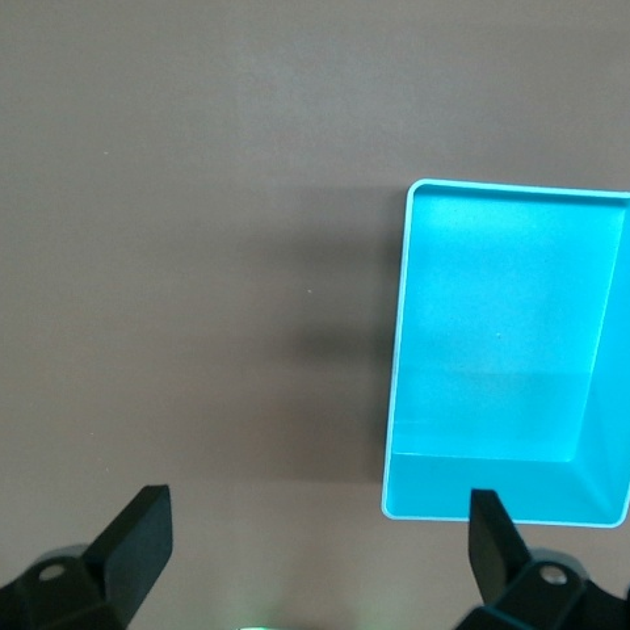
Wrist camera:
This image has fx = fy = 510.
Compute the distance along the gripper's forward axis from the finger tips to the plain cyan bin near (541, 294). Still 372 mm.
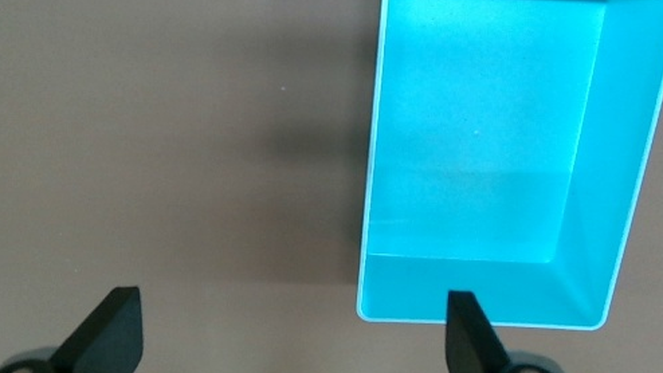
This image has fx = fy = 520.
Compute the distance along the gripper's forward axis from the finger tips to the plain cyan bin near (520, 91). Still 372 mm.
